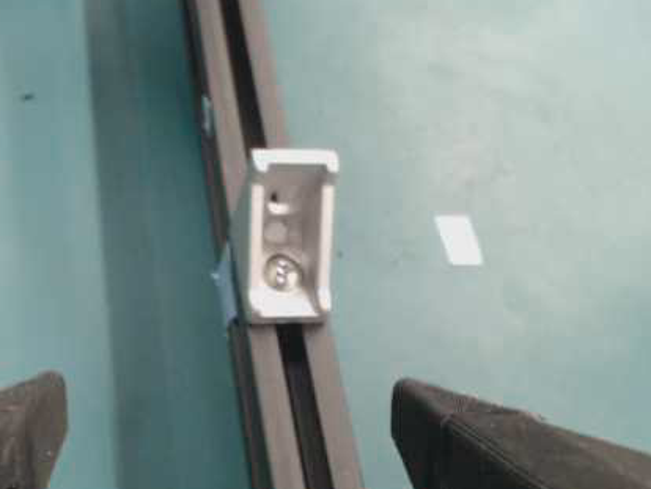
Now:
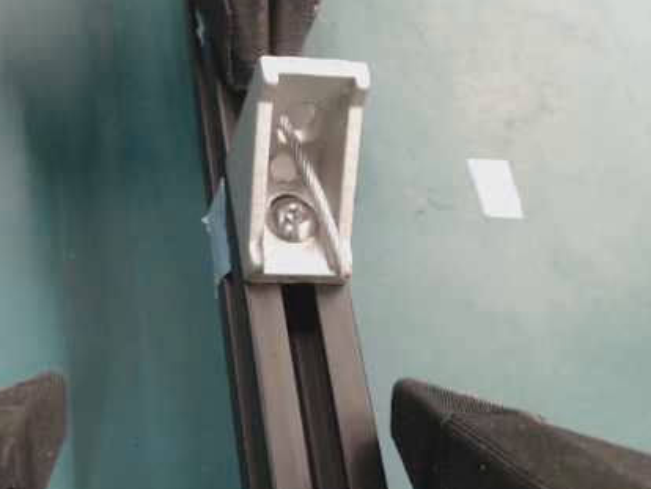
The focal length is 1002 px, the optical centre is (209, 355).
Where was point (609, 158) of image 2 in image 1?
[557, 211]
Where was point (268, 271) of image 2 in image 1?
[264, 314]
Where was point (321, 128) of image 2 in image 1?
[303, 202]
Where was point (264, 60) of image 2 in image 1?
[256, 153]
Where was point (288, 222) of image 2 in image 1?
[279, 276]
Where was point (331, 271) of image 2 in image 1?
[314, 312]
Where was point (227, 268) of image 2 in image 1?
[233, 313]
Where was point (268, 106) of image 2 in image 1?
[259, 187]
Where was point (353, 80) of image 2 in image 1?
[325, 166]
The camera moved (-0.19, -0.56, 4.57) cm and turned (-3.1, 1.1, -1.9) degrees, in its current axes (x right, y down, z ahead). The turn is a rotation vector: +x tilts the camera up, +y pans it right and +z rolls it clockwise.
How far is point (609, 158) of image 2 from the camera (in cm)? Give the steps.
Same point in image 1: (557, 211)
Lens distortion: small
Without the rotation = (557, 211) rotated by (3.1, -1.1, 1.9) degrees = (544, 168)
Parallax in x = 544 − 609 = -65 px
Pixels from centre = 544 − 209 = 335 px
Depth = (focal length × move right − pixels from centre × move ahead) ÷ parallax = (1002 × (-0.19) − 335 × 4.57) ÷ (-65) = (-190.38 − 1530.95) ÷ (-65) = -1721.33 ÷ (-65) = 26.5 cm
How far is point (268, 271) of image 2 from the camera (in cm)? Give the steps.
Same point in image 1: (264, 314)
Lens distortion: small
Without the rotation = (264, 314) rotated by (3.1, -1.1, 1.9) degrees = (247, 261)
Parallax in x = 247 − 268 = -21 px
Pixels from centre = 247 − 209 = 38 px
Depth = (focal length × move right − pixels from centre × move ahead) ÷ parallax = (1002 × (-0.19) − 38 × 4.57) ÷ (-21) = (-190.38 − 173.66) ÷ (-21) = -364.04 ÷ (-21) = 17.3 cm
